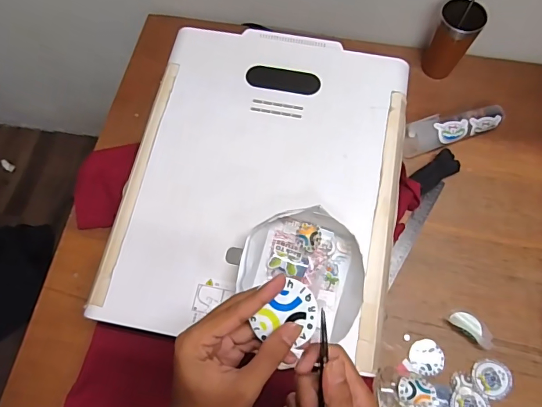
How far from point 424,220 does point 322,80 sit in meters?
0.324

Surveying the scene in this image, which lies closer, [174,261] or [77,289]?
[174,261]

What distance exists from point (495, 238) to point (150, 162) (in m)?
0.625

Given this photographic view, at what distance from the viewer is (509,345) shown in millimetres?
688

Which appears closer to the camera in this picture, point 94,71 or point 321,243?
point 321,243

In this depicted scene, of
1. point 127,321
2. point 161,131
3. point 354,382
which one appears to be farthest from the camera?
point 161,131

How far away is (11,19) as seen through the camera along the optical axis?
5.356 feet

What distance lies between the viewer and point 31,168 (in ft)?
5.690

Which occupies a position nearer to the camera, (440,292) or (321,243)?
(321,243)

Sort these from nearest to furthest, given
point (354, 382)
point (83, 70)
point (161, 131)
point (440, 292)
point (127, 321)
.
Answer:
point (354, 382), point (127, 321), point (161, 131), point (440, 292), point (83, 70)

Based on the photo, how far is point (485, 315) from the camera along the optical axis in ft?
2.315

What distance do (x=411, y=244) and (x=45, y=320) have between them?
65.2 centimetres

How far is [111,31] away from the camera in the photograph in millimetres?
1805

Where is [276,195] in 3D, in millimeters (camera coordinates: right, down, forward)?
(8, -12, 608)

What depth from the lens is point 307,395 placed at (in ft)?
1.127

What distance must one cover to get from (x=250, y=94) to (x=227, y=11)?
57.3 cm

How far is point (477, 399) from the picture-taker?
25.91 inches

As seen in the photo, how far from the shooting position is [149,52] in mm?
909

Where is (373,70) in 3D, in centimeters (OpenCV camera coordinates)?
(16.9, -21.8, 67.7)

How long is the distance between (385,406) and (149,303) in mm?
408

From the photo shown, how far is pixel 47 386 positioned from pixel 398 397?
1.854 feet

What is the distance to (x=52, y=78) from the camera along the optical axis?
181.7 cm

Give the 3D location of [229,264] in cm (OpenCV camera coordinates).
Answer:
(-5.8, 8.6, 57.8)
